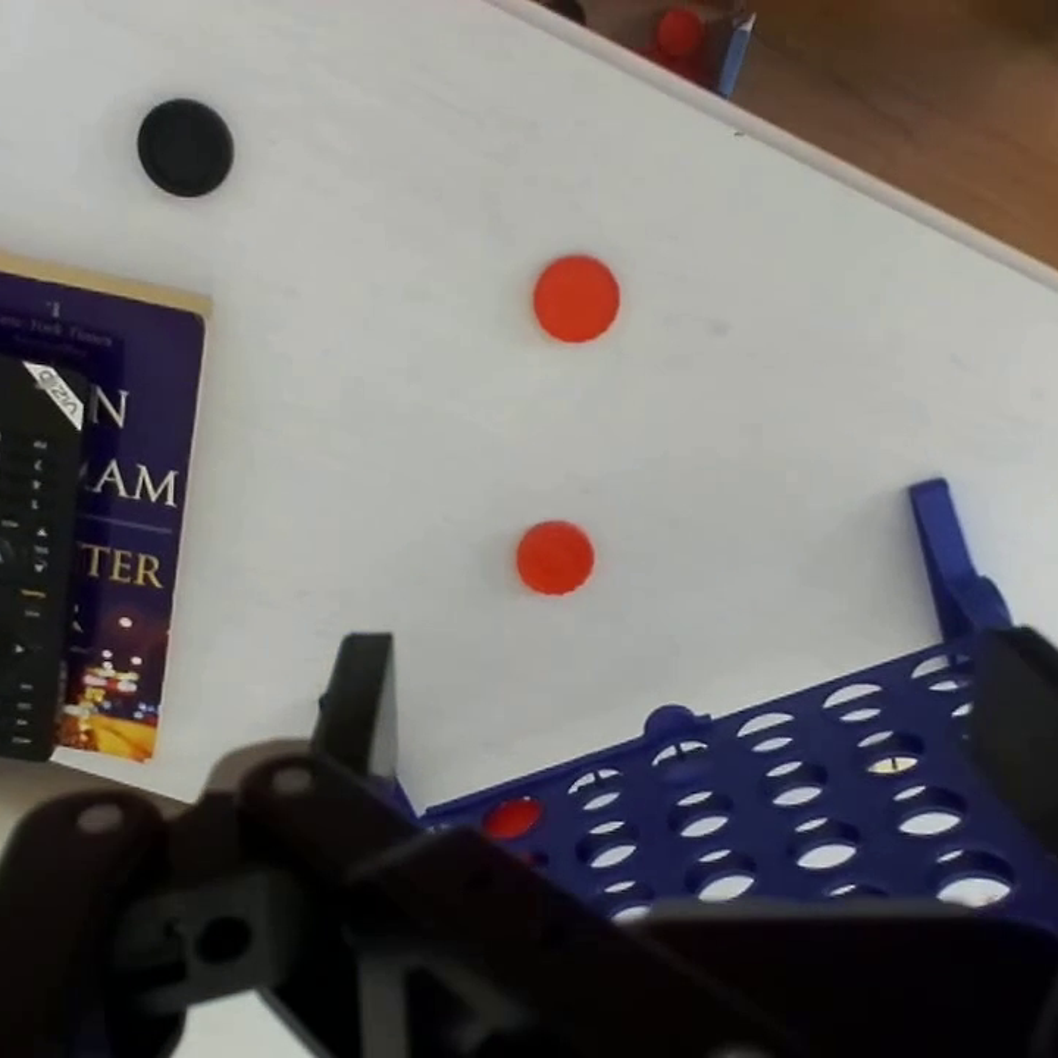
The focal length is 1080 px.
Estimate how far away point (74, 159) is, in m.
0.372
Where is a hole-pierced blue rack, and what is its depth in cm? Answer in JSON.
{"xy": [804, 798], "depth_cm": 37.8}
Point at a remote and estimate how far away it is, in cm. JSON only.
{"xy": [0, 406], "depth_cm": 35.7}
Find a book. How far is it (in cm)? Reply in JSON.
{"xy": [118, 328], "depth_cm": 37.6}
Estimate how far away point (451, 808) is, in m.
0.444
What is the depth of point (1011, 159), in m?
0.978
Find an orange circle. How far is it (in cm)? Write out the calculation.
Position in the image: (575, 296)
Edges: (534, 299), (619, 299)
Span in pixels = 619 − 534 = 85 px
Actual span ≈ 3.1 cm
Distance = focal length × actual span ÷ span in pixels = 1080 × 3.1 ÷ 85 = 39.4 cm
